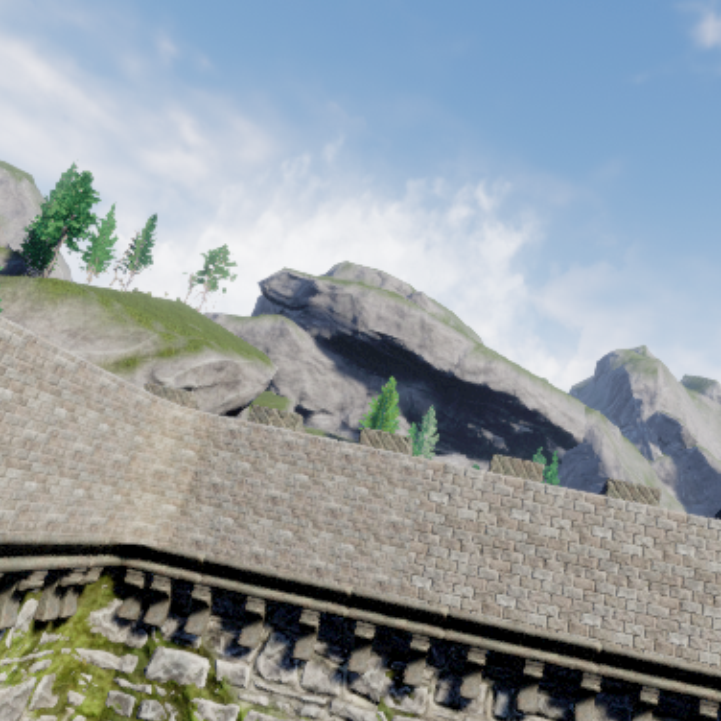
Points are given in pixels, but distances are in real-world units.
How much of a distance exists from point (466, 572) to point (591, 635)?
93.7 inches

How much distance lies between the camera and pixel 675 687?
32.1 feet

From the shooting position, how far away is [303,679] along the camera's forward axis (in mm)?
11175

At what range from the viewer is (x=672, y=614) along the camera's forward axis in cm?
1005

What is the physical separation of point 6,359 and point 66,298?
1881 inches

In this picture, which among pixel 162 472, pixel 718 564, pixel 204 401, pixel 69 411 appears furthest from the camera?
pixel 204 401

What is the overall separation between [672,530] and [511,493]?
2976 millimetres

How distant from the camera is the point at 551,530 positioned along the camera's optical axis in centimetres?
1077

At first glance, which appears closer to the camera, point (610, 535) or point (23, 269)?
point (610, 535)

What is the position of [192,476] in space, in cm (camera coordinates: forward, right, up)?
(1203, -299, -217)

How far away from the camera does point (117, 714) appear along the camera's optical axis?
1150 cm

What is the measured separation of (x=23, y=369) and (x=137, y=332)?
4651 centimetres

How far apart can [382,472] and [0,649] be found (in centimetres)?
625

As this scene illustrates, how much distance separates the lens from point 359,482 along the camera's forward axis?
11.5 metres

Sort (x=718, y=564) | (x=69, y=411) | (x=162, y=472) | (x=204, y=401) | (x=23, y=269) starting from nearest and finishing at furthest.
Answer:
1. (x=69, y=411)
2. (x=718, y=564)
3. (x=162, y=472)
4. (x=204, y=401)
5. (x=23, y=269)

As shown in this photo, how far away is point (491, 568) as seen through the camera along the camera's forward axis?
10.7 m

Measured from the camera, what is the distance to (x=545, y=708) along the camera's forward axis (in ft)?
34.2

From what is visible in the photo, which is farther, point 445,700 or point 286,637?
point 286,637

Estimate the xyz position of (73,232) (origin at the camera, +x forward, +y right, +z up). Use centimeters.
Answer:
(6439, -2711, 1234)

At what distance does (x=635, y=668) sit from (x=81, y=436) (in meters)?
9.73

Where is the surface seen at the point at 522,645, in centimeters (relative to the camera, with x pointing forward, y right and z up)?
(1044, 288, -498)

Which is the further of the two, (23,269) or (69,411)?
(23,269)

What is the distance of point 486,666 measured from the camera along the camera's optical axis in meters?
10.8
